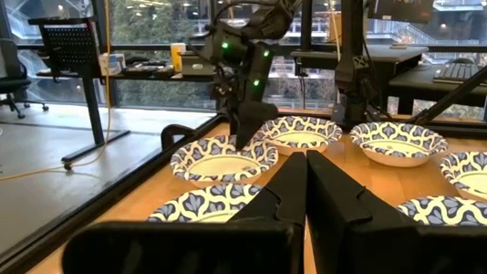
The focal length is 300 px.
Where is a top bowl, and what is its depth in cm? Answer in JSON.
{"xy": [388, 141], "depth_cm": 65.1}
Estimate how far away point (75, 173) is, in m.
2.34
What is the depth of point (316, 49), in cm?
133.9
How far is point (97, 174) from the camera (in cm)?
231.1
